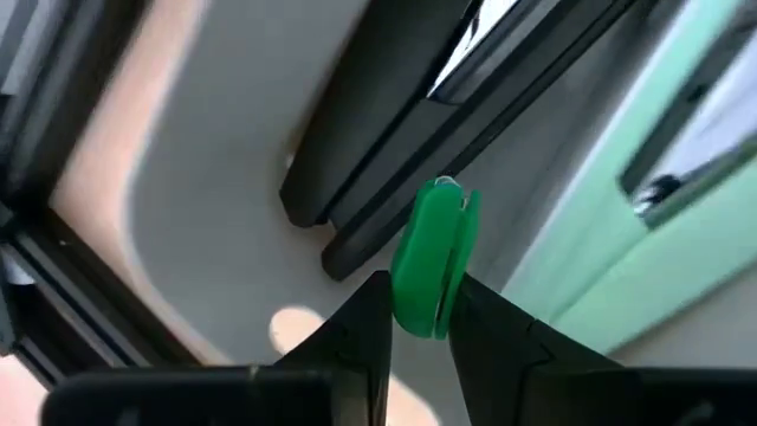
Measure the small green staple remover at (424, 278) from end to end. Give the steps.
Real size ≈ 3.8 cm
Endpoints: (408, 331), (456, 182)
Apparent size = √((456 − 408)² + (331 − 182)²) = 157 px
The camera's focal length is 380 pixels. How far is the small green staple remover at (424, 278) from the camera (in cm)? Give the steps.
Depth = focal length × real size ÷ apparent size = 380 × 3.8 ÷ 157 = 9.2 cm
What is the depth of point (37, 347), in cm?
21.2
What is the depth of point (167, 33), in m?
0.159
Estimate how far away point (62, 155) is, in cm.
18.7
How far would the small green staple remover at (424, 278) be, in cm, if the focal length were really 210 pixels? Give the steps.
Depth = focal length × real size ÷ apparent size = 210 × 3.8 ÷ 157 = 5.1 cm
